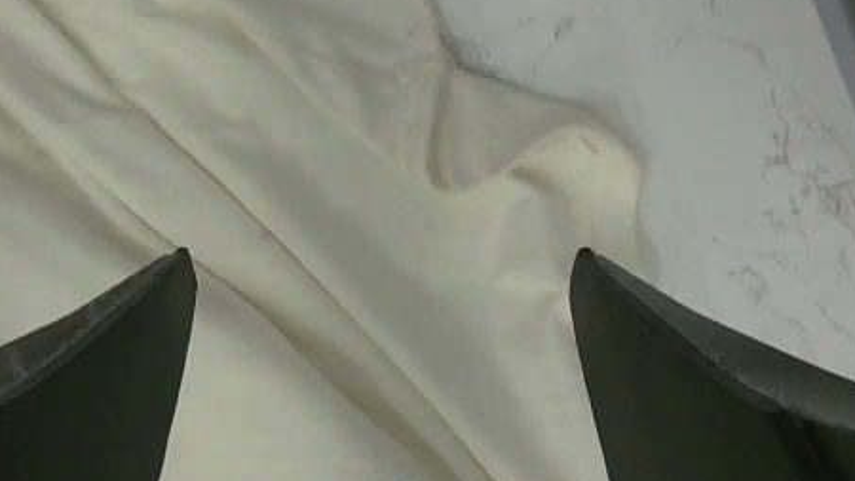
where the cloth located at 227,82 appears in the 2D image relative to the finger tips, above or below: above
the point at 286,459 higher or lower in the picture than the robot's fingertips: lower
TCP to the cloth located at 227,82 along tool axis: 215 mm
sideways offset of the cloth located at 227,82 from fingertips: 84 mm to the left
